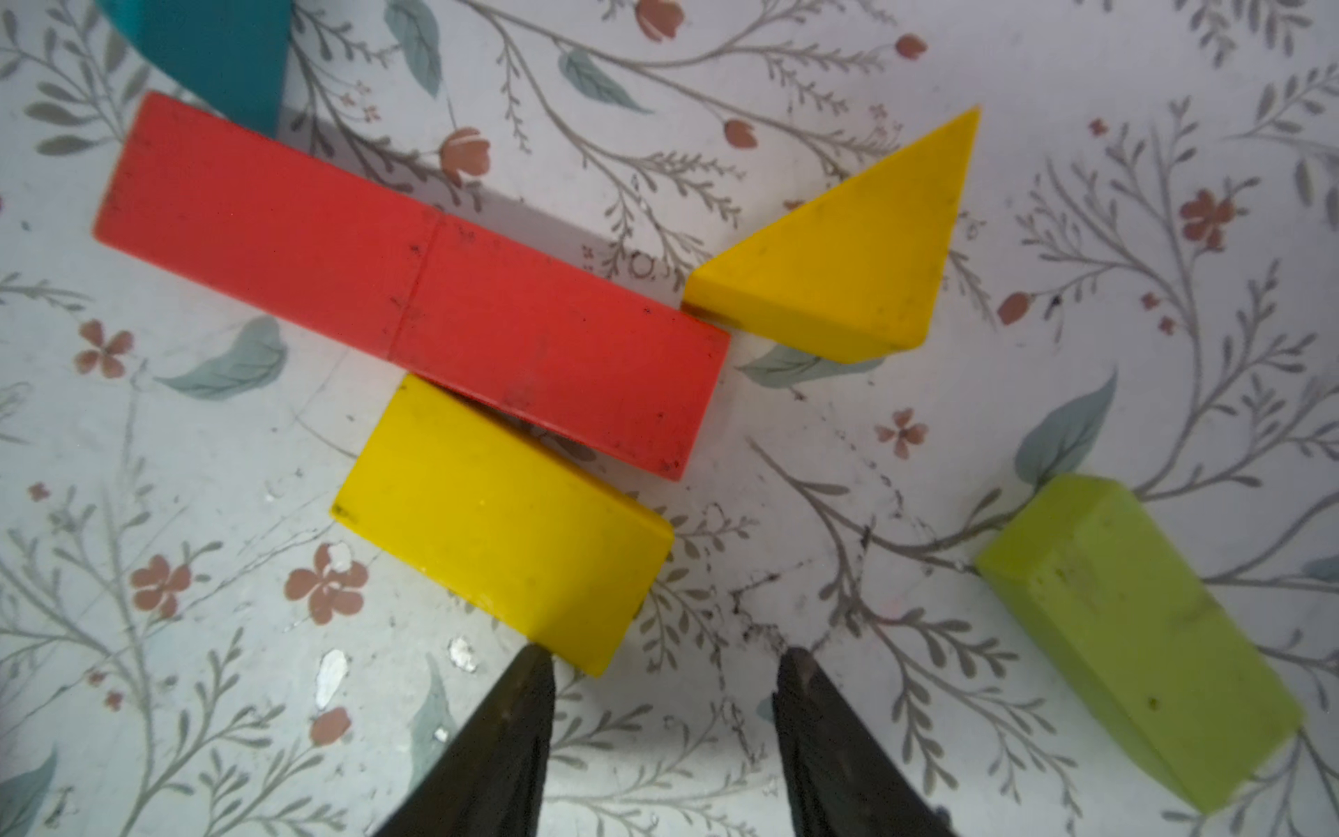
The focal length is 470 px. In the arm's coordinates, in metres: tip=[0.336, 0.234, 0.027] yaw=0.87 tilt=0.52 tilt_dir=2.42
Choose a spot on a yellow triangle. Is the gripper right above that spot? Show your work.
Yellow triangle: pixel (848, 268)
Spot straight below the gripper: (665, 654)
Gap right in the picture ≈ 0.029 m
Gap up in the picture ≈ 0.073 m
Picture right, in the arm's axes = (cos(yaw), sin(yaw)) = (cos(0.87), sin(0.87)) = (0.645, 0.764)
Picture up, in the arm's axes = (-sin(yaw), cos(yaw)) = (-0.764, 0.645)
Move = gap right × picture right + gap up × picture up = 0.029 × (0.645, 0.764) + 0.073 × (-0.764, 0.645) = (-0.037, 0.069) m
New position = tip + move = (0.336, 0.234) + (-0.037, 0.069) = (0.299, 0.303) m
Length of the move = √((-0.037)² + 0.069²) = 0.078 m
Lined up (within 0.02 m)? 0.078 ≥ 0.02, so no
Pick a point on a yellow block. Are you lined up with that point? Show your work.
Yellow block: pixel (499, 529)
Spot straight below the gripper: (665, 654)
Gap right in the picture ≈ -0.032 m
Gap up in the picture ≈ 0.029 m
Picture right, in the arm's axes = (cos(yaw), sin(yaw)) = (cos(0.87), sin(0.87)) = (0.645, 0.764)
Picture up, in the arm's axes = (-sin(yaw), cos(yaw)) = (-0.764, 0.645)
Move = gap right × picture right + gap up × picture up = -0.032 × (0.645, 0.764) + 0.029 × (-0.764, 0.645) = (-0.043, -0.006) m
New position = tip + move = (0.336, 0.234) + (-0.043, -0.006) = (0.293, 0.228) m
Length of the move = √((-0.043)² + (-0.006)²) = 0.043 m
Lined up (within 0.02 m)? 0.043 ≥ 0.02, so no
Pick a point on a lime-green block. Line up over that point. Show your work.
Lime-green block: pixel (1138, 638)
Spot straight below the gripper: (665, 654)
Gap right in the picture ≈ 0.096 m
Gap up in the picture ≈ 0.009 m
Picture right, in the arm's axes = (cos(yaw), sin(yaw)) = (cos(0.87), sin(0.87)) = (0.645, 0.764)
Picture up, in the arm's axes = (-sin(yaw), cos(yaw)) = (-0.764, 0.645)
Move = gap right × picture right + gap up × picture up = 0.096 × (0.645, 0.764) + 0.009 × (-0.764, 0.645) = (0.055, 0.079) m
New position = tip + move = (0.336, 0.234) + (0.055, 0.079) = (0.391, 0.313) m
Length of the move = √(0.055² + 0.079²) = 0.096 m
Lined up before moving (within 0.02 m)? 0.096 ≥ 0.02, so no
